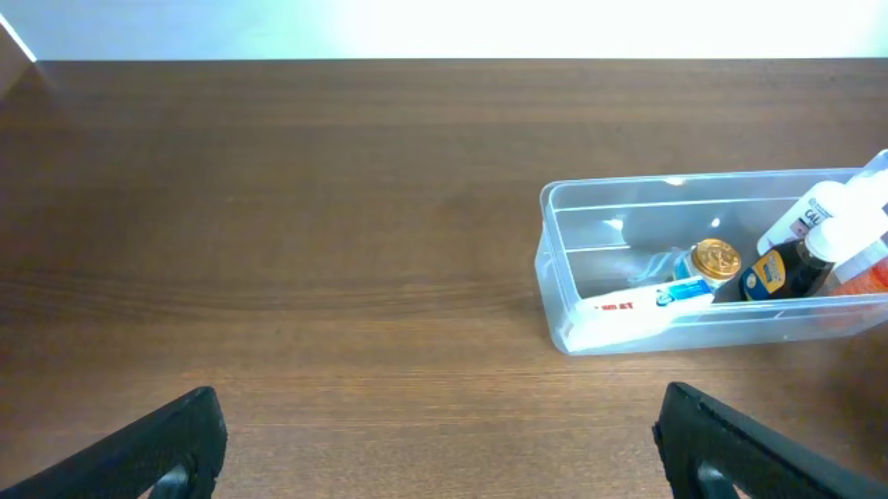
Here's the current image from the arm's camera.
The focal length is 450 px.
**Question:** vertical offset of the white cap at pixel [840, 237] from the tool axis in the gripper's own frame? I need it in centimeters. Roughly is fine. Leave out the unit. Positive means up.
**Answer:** -7

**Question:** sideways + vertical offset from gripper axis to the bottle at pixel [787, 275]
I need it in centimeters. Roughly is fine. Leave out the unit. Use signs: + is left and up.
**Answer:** -29, -11

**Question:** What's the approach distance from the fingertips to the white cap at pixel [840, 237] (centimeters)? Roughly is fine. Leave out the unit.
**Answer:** 25

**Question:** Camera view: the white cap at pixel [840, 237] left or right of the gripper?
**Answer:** right

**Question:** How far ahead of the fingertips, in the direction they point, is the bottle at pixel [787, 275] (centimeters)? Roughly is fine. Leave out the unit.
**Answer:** 26

